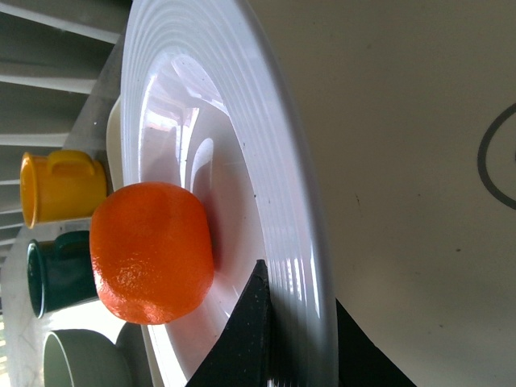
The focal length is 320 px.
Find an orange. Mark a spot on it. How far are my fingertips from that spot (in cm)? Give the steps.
Where the fingertips would meet: pixel (283, 269), depth ≈ 10.0 cm
Orange: pixel (149, 233), depth ≈ 13.5 cm
Ahead = object depth − fingertip depth = 13.5 − 10.0 = 3.5 cm
Right of the fingertips ≈ -5.4 cm
Down from the fingertips ≈ -0.7 cm
Total distance = √(ahead² + right² + down²) = √(3.5² + (-5.4)² + (-0.7)²) = 6.5 cm
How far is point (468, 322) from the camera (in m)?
0.10
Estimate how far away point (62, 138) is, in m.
0.43
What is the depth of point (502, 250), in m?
0.10
